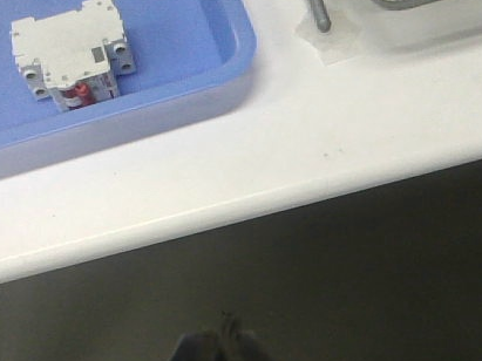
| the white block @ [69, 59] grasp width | 7.4 centimetres |
